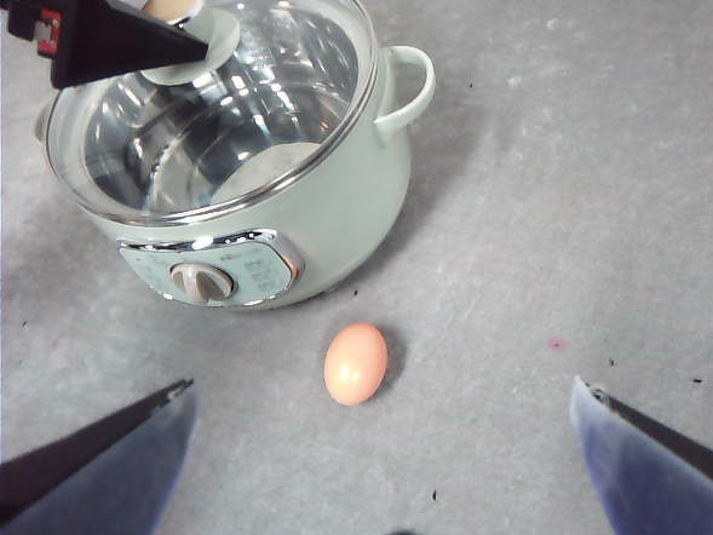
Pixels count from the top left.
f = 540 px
Give the horizontal offset in the image from the fingertips to the egg. [cm]

2.6cm to the left

Along the tool's pointing axis, how far past the tip is the egg (cm)?

20.8cm

